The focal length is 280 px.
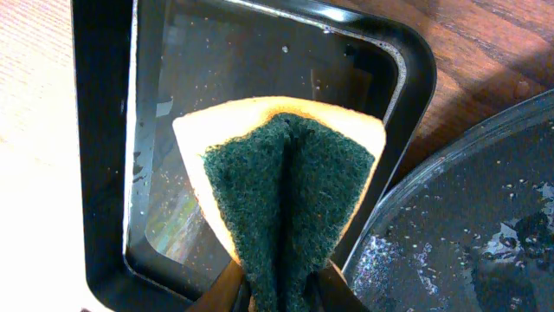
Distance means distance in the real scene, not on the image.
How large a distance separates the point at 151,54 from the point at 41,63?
10.6cm

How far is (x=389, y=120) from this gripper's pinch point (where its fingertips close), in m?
0.11

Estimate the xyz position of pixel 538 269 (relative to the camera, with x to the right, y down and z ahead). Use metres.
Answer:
(0.155, 0.068, 0.167)

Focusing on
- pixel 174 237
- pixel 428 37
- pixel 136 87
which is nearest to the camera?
pixel 428 37

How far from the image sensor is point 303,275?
0.07 meters

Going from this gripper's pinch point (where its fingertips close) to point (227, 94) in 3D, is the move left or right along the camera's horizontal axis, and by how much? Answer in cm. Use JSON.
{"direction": "left", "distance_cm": 3.4}

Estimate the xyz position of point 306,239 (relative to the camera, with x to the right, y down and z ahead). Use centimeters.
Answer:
(0.7, 2.1, 7.2)

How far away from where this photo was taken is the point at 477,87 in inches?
5.76

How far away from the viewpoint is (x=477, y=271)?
178mm

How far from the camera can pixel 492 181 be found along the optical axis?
0.517ft

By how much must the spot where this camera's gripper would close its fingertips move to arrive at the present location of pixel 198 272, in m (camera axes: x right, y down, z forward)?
(-0.074, 0.073, 0.163)

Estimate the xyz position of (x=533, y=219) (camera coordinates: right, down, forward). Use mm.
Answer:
(144, 36, 158)

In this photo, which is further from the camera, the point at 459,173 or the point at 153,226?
the point at 153,226

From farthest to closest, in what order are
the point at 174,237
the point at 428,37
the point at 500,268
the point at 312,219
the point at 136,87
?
the point at 174,237 → the point at 136,87 → the point at 500,268 → the point at 428,37 → the point at 312,219

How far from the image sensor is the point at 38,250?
12.73 inches

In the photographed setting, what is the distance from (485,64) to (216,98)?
156 mm

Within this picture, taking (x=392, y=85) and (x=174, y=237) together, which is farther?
(x=174, y=237)

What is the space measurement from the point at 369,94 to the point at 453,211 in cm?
8.8

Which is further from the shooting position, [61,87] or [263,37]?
[61,87]

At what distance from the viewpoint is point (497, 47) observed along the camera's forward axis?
0.452ft

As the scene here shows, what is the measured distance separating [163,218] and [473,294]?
0.24 meters

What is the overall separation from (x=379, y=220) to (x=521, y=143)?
87 mm

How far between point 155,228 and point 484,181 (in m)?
0.25

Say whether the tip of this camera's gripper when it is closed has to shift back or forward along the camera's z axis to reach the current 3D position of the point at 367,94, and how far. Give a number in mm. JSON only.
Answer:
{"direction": "forward", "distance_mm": 68}

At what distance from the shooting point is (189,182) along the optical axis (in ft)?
0.74

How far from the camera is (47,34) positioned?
213mm

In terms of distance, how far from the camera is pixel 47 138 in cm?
25.3
